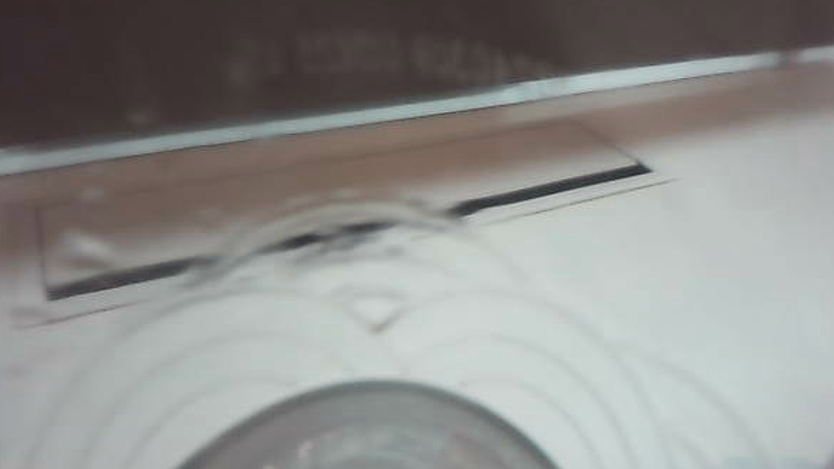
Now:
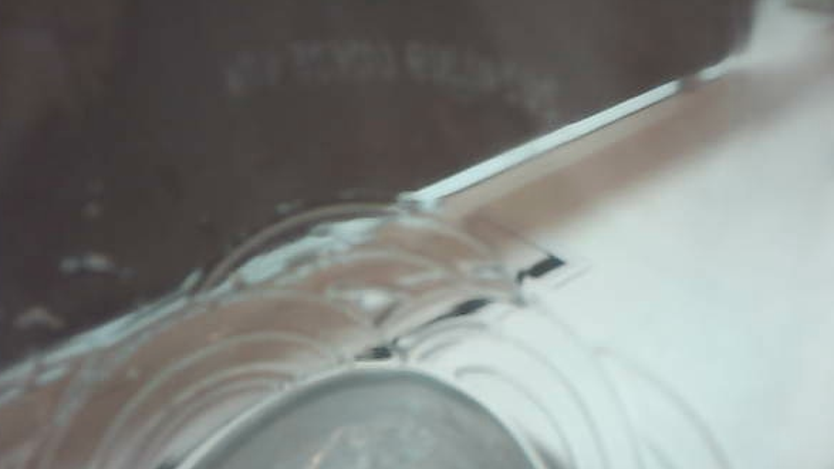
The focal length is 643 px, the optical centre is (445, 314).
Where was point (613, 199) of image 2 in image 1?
[700, 136]
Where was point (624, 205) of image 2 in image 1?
[711, 142]
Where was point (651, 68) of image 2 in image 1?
[758, 30]
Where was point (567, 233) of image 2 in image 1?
[656, 148]
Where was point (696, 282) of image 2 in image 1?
[774, 214]
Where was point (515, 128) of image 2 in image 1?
[619, 50]
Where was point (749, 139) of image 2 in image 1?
out of view
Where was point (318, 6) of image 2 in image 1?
out of view
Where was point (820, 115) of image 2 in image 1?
out of view
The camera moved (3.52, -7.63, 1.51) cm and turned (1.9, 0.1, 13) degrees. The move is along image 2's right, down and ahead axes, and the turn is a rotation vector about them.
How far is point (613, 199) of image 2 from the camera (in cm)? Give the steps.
Match in image 1: (700, 136)
Lens distortion: small
With the camera's turn undone = (700, 136) rotated by (-1.9, -0.1, -13) degrees = (653, 107)
Parallax in y = 107 - 199 = -92 px
Pixels from centre = 107 - 314 = -207 px
Depth = (focal length * move down - pixels from centre * move ahead) / parallax = (643 * (-7.63) - (-207) * 1.51) / (-92) = (-4906.09 - (-312.57)) / (-92) = -4593.52 / (-92) = 49.9 cm
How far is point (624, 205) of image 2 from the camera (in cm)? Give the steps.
Match in image 1: (711, 142)
Lens distortion: small
With the camera's turn undone = (711, 142) rotated by (-1.9, -0.1, -13) degrees = (664, 110)
Parallax in y = 110 - 205 = -95 px
Pixels from centre = 110 - 314 = -204 px
Depth = (focal length * move down - pixels from centre * move ahead) / parallax = (643 * (-7.63) - (-204) * 1.51) / (-95) = (-4906.09 - (-308.04)) / (-95) = -4598.05 / (-95) = 48.4 cm
